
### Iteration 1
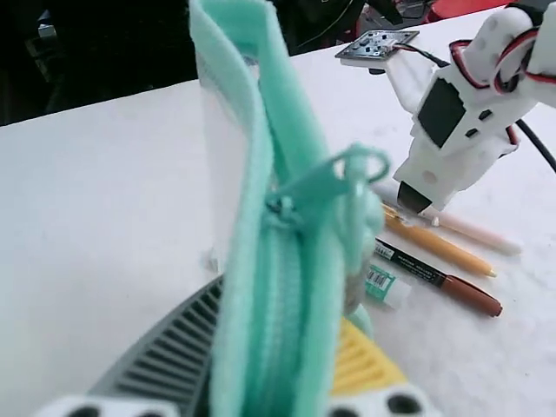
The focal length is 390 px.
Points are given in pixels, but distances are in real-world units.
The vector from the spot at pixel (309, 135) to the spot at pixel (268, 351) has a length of six centimetres.
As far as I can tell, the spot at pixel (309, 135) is ten centimetres from the camera.
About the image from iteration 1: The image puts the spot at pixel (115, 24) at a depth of sixty-four centimetres.
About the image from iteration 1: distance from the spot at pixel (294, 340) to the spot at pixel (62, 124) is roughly forty centimetres

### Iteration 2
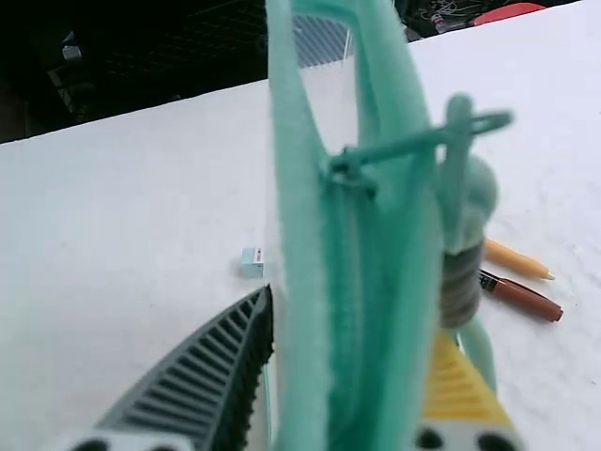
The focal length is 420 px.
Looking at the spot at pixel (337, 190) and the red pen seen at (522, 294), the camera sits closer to the spot at pixel (337, 190).

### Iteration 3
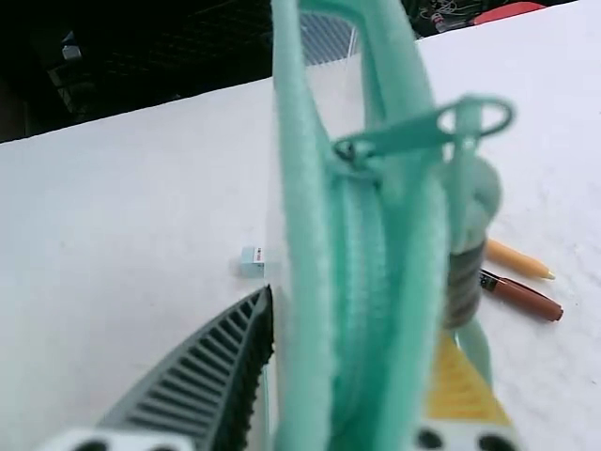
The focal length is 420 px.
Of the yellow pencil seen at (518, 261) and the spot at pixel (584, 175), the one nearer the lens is the yellow pencil seen at (518, 261).

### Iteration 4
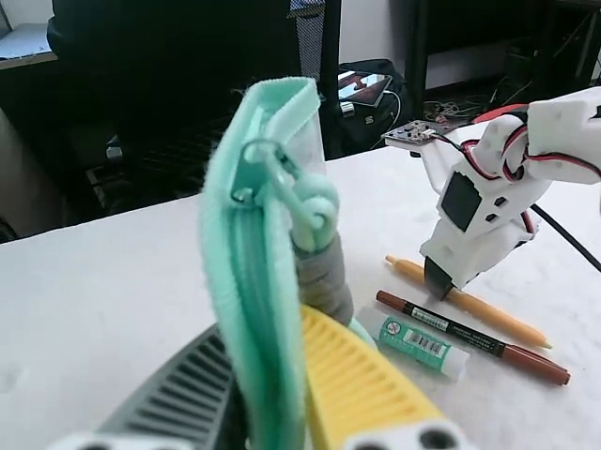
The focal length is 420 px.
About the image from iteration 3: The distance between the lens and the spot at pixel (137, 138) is forty-two centimetres.
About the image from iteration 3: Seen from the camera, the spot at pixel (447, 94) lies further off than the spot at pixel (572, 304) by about seventeen centimetres.
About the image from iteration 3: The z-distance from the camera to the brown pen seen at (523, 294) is twenty-seven centimetres.
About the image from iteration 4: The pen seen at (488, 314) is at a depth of thirty-two centimetres.
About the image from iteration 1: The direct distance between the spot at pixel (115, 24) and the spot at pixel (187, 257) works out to fifty-one centimetres.
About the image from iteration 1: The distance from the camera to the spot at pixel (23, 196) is thirty-four centimetres.
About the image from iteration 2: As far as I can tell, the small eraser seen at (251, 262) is thirty centimetres from the camera.
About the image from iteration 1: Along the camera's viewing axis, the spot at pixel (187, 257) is thirty centimetres out.
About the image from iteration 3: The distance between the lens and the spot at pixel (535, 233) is thirty-one centimetres.
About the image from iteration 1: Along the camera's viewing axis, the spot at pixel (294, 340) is nine centimetres out.
